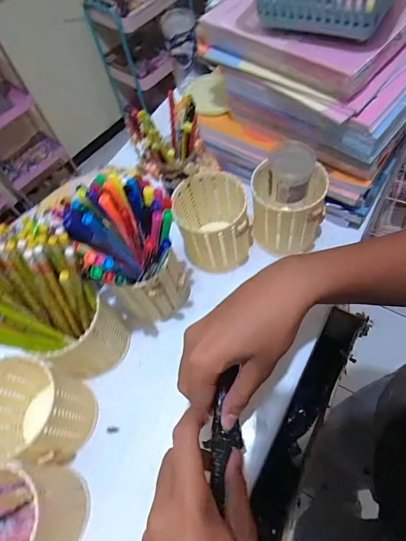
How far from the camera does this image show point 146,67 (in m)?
1.738

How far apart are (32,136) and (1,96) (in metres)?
0.200

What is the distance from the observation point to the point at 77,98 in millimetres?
1777

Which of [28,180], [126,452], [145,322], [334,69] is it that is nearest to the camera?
[334,69]

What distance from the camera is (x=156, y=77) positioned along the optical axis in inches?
69.67

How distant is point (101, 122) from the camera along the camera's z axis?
75.77 inches

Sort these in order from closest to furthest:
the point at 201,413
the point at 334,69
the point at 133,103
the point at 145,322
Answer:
the point at 201,413 → the point at 334,69 → the point at 145,322 → the point at 133,103

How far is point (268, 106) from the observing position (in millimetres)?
430

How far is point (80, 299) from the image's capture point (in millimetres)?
355

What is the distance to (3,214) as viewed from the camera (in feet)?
5.703

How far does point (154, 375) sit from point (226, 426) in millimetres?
129

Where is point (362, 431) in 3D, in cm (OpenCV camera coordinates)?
(30.8, 30.8, 66.7)

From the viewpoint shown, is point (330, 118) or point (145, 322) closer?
point (330, 118)

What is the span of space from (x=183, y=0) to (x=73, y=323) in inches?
71.28

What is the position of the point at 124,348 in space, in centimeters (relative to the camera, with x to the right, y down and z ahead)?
(-8.9, 9.0, 42.9)

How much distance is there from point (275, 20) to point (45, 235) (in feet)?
1.035

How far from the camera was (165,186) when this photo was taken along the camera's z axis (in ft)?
1.421

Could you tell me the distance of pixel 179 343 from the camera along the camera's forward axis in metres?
0.433

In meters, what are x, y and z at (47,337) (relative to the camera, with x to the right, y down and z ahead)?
(-0.147, 0.064, 0.361)

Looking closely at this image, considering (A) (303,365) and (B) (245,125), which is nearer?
(A) (303,365)

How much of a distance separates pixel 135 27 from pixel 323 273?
1.761m

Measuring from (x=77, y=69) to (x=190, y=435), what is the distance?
1.849 meters

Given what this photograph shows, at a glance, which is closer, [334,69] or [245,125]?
[334,69]
